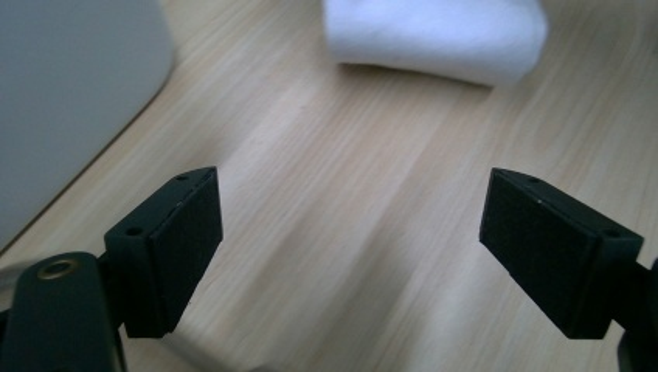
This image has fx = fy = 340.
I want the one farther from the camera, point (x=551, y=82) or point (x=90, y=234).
point (x=551, y=82)
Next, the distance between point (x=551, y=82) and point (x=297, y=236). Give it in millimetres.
148
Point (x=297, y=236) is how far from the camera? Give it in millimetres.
134
